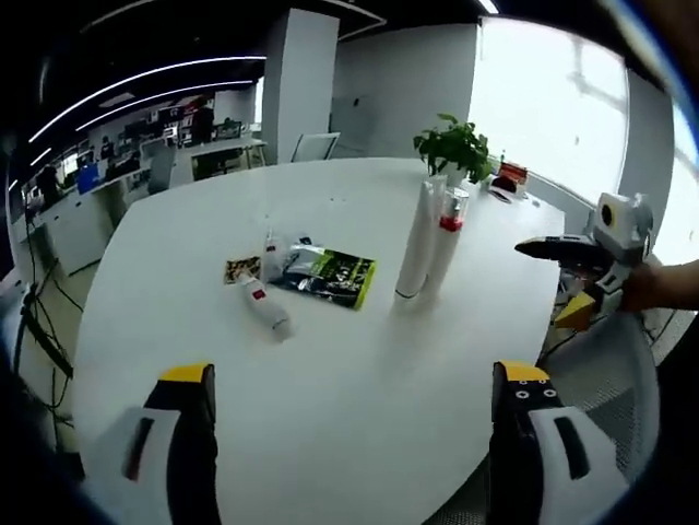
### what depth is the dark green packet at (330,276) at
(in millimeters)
363 millimeters.

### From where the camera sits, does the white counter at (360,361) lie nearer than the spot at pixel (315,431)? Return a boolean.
False

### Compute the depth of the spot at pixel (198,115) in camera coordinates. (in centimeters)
275.4 centimeters.

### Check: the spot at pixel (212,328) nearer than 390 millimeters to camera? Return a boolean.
True

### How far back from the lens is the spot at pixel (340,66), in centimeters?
284.0 centimeters.

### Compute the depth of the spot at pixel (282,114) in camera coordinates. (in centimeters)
226.2 centimeters.

